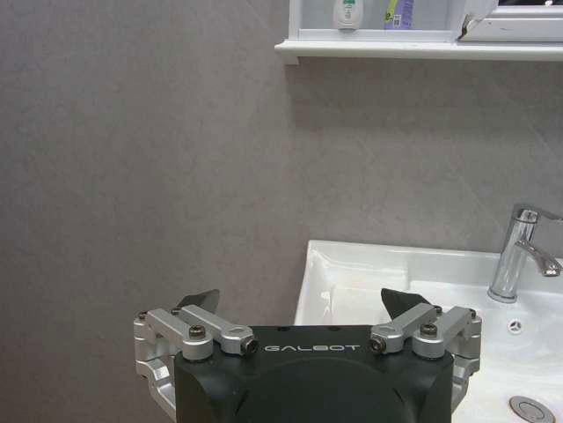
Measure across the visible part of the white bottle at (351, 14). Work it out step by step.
Physical span ≈ 4.8 cm
Edge pixels: (333, 14), (362, 14)
Apparent span = 362 − 333 = 29 px
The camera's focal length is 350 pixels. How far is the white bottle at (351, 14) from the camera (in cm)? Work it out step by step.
Depth = focal length × physical span / apparent span = 350 × 4.8 / 29 = 57.9 cm
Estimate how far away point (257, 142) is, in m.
0.731
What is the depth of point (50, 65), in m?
0.725
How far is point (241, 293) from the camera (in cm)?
83.4
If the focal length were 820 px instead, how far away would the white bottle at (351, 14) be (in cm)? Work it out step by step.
Depth = focal length × physical span / apparent span = 820 × 4.8 / 29 = 135.7 cm
